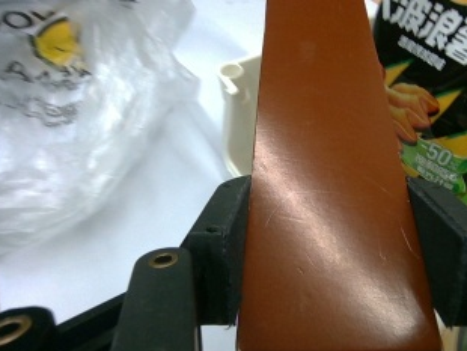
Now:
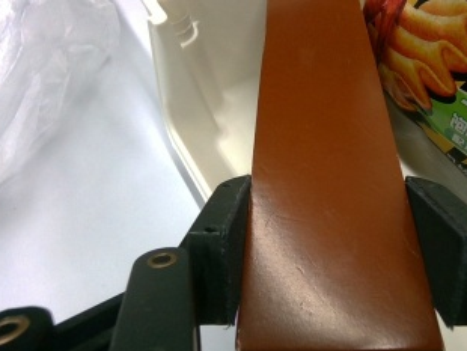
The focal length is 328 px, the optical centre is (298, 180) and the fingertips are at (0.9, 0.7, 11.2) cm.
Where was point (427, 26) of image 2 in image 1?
[397, 99]
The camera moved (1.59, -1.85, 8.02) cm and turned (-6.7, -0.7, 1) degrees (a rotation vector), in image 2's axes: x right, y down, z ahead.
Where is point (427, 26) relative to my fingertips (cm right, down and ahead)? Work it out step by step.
Same point in image 1: (397, 99)
Lens distortion: small
With the camera's turn undone = (397, 99) rotated by (6.7, 0.7, -1) degrees = (403, 55)
Parallax in y = 55 - 26 = 29 px
Pixels from centre = 55 - 180 = -125 px
Depth = (focal length * move down - pixels from centre * move ahead) / parallax = (328 * (-1.85) - (-125) * 8.02) / 29 = (-606.8 - (-1002.5)) / 29 = 395.7 / 29 = 13.6 cm
Right of the camera = (x - centre x) * depth / focal length = (427 - 298) * 13.6 / 328 = 5.3 cm
Down from the camera = (y - centre y) * depth / focal length = (26 - 180) * 13.6 / 328 = -6.4 cm
Offset = (right, down, depth) - fingertips = (5.3, -6.4, 13.6) - (0.9, 0.7, 11.2) = (4.4, -7.1, 2.4) cm
Between the fingers? no
